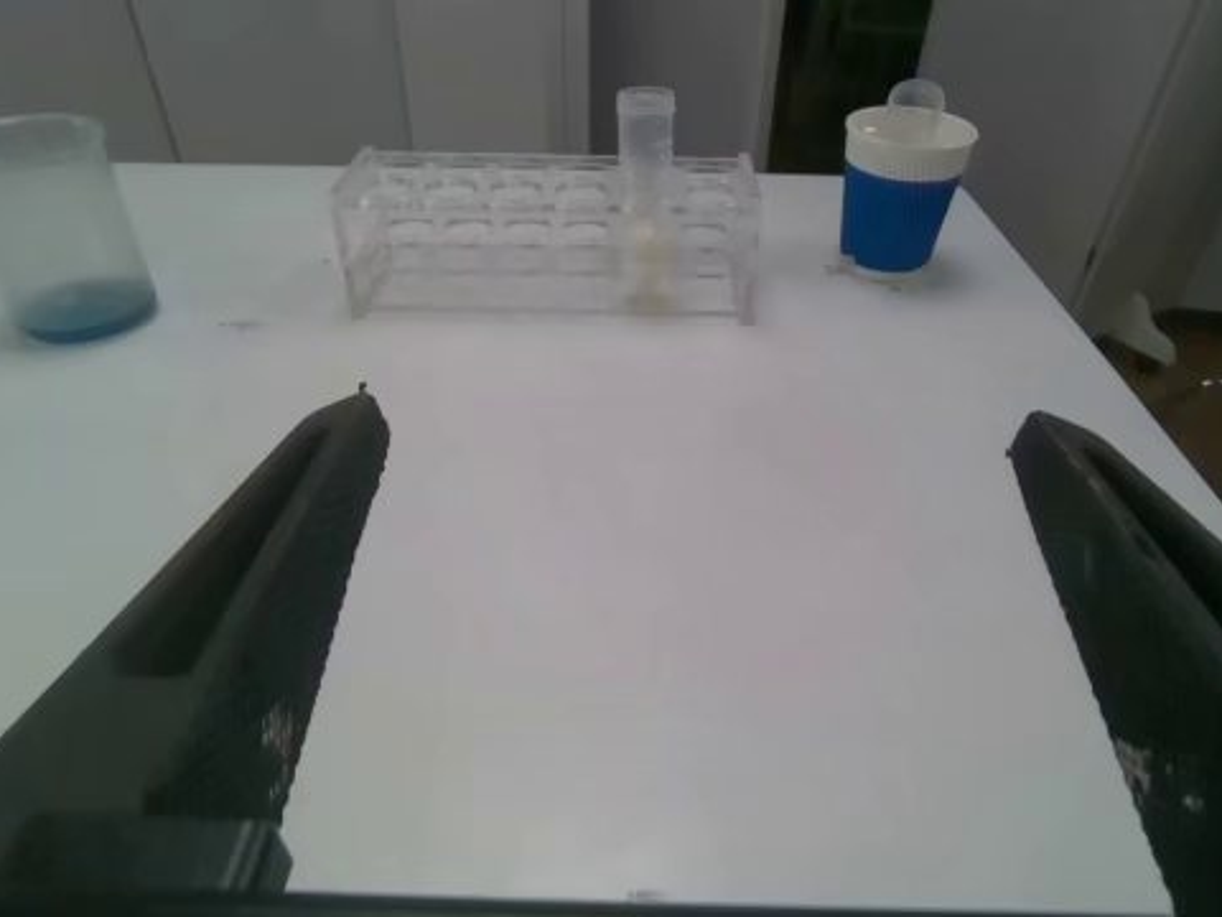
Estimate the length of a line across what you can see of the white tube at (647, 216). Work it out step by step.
Physical span ≈ 12.4 cm
Endpoints: (645, 87), (649, 314)
Apparent span = √((649 − 645)² + (314 − 87)²) = 227 px
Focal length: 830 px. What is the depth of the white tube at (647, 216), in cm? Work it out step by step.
Depth = focal length × physical span / apparent span = 830 × 12.4 / 227 = 45.3 cm
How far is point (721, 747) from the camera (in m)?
0.276
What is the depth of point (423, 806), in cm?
25.9
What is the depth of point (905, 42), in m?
2.314
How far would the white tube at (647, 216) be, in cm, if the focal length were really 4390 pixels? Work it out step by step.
Depth = focal length × physical span / apparent span = 4390 × 12.4 / 227 = 239.8 cm
